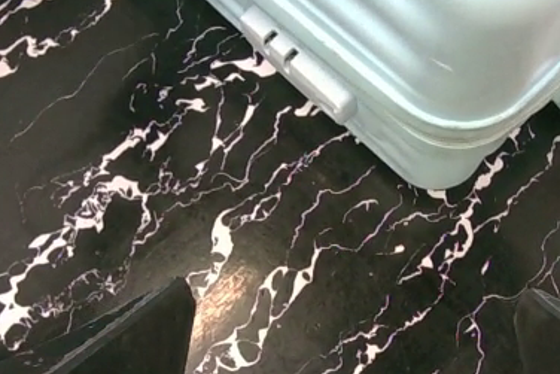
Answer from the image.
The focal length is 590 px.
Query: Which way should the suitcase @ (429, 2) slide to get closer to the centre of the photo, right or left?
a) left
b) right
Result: a)
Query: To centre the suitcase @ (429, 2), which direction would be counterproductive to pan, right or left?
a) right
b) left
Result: b)
